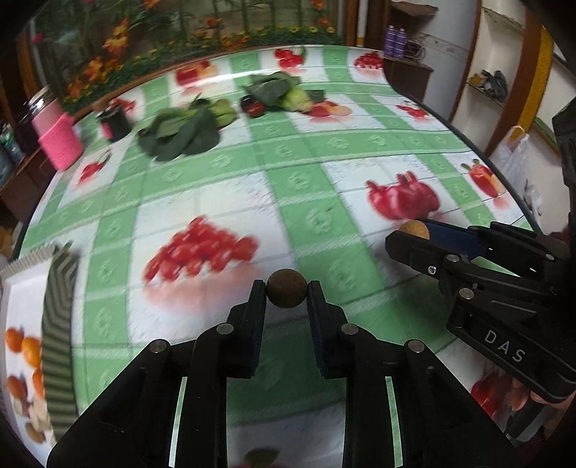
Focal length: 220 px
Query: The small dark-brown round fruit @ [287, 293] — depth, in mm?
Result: 113 mm.
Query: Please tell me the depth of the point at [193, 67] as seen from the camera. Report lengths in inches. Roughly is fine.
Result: 13 in.
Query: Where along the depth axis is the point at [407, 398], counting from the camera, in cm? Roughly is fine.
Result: 5 cm.
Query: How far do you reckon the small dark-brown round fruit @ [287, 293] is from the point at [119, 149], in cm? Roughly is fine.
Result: 36 cm.
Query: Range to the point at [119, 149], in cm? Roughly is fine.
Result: 27 cm.
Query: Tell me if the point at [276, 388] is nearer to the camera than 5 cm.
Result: No.
